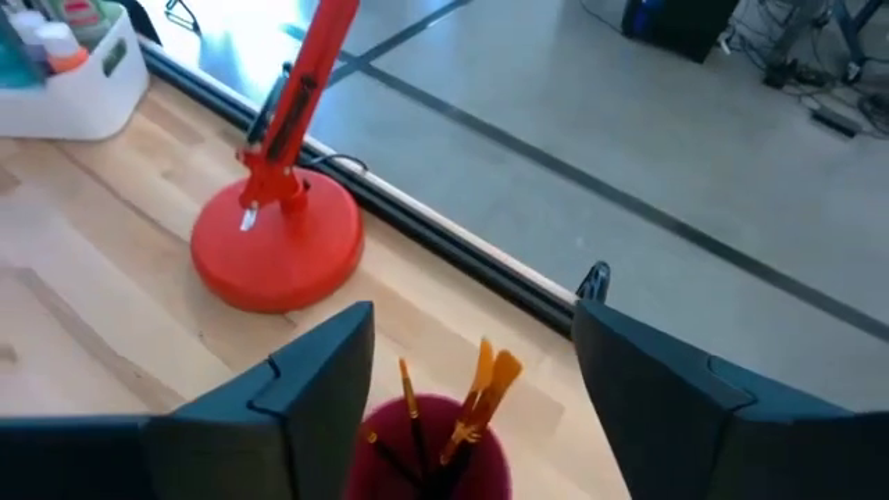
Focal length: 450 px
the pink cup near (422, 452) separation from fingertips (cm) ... 12.9
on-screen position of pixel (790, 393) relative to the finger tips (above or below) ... below
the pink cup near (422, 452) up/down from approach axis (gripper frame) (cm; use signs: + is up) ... -10.9
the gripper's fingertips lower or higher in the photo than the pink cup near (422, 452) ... higher
